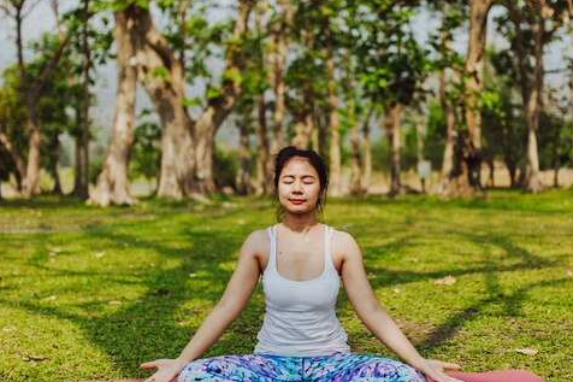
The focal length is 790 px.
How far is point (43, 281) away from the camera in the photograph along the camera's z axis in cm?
790

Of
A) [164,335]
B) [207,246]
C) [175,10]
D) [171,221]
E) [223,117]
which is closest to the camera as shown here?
[164,335]

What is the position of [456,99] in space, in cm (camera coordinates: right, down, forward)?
(407, -219, 1876)

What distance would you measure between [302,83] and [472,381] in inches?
1151

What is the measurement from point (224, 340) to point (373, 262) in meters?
4.07

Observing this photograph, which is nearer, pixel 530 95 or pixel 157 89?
pixel 157 89

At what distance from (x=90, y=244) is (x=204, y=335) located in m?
7.55

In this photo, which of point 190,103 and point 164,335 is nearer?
point 164,335

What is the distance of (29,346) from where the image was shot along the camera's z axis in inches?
204

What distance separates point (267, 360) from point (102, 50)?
73.0ft

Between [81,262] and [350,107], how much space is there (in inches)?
601

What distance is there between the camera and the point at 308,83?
108 ft

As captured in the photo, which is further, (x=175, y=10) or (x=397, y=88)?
(x=175, y=10)

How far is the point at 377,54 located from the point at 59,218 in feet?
33.1

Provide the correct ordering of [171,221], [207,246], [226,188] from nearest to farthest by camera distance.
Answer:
[207,246]
[171,221]
[226,188]

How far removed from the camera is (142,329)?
573 centimetres

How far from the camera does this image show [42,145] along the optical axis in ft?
161

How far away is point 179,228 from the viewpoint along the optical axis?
44.0 feet

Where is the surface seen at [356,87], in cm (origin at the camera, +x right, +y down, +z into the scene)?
(287, -422, 3206)

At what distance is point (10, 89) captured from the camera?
4625 cm

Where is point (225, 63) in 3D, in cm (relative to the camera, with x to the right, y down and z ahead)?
(-162, -339, 2100)

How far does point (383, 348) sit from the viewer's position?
507cm

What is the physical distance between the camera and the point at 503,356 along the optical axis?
480 cm
